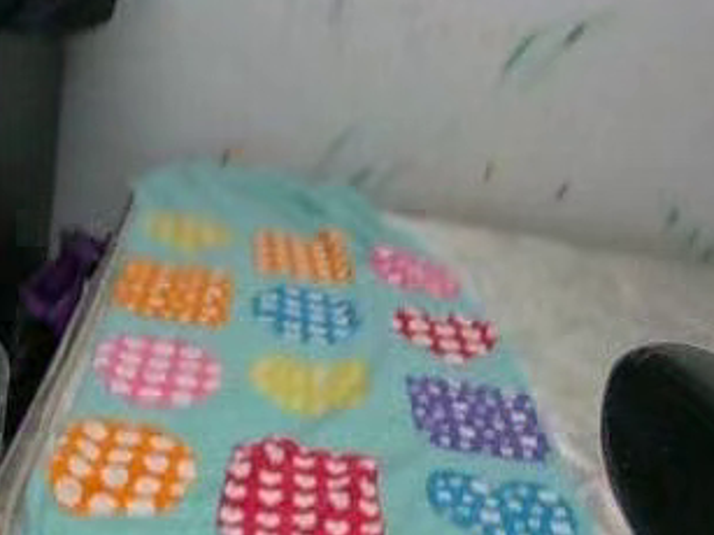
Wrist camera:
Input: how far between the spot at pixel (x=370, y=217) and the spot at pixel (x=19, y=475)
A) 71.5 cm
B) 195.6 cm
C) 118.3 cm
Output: A
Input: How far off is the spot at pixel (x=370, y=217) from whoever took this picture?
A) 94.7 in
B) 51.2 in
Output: B
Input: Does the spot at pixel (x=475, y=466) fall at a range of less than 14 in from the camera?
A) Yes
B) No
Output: B
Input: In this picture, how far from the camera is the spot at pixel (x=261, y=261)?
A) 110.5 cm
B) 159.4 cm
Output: A
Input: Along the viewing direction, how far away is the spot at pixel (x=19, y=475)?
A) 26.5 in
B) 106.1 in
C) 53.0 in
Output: A
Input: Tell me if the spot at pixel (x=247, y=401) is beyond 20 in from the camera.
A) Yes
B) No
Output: A
